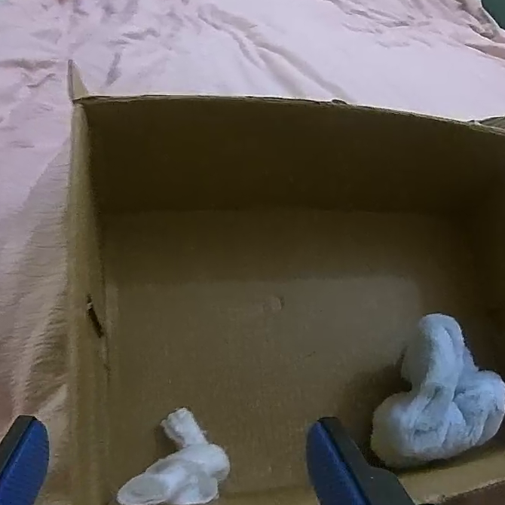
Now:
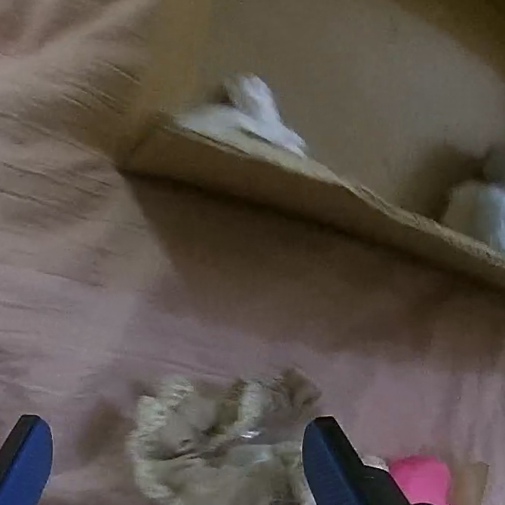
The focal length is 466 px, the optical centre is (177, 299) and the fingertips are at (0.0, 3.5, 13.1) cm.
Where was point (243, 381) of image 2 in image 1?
out of view
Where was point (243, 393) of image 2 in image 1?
out of view
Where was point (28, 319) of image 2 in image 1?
out of view
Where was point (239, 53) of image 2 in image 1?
[157, 398]
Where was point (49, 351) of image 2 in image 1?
out of view
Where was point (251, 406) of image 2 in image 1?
out of view
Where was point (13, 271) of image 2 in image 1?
out of view
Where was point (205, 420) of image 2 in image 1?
out of view
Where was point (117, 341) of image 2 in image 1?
out of view
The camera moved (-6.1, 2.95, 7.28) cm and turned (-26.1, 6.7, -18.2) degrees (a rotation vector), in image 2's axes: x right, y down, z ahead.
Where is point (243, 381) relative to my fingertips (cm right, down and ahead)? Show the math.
In image 1: out of view, so can't triangulate
Depth by eye ≈ 15.2 cm
Right of the camera = (x - centre x) × depth / focal length = (243 - 177) × 15.2 / 466 = 2.2 cm
Down from the camera = (y - centre y) × depth / focal length = (381 - 299) × 15.2 / 466 = 2.7 cm
Offset = (right, down, depth) - fingertips = (2.2, 2.7, 15.2) - (0.0, 3.5, 13.1) = (2.2, -0.8, 2.1) cm
Would closing now pinch that exact spot? no
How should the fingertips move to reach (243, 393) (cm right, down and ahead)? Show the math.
In image 1: out of view, so can't triangulate
Depth by eye ≈ 14.3 cm
Right of the camera = (x - centre x) × depth / focal length = (243 - 177) × 14.3 / 466 = 2.0 cm
Down from the camera = (y - centre y) × depth / focal length = (393 - 299) × 14.3 / 466 = 2.9 cm
Offset = (right, down, depth) - fingertips = (2.0, 2.9, 14.3) - (0.0, 3.5, 13.1) = (2.0, -0.6, 1.2) cm
Would closing now pinch that exact spot? maybe
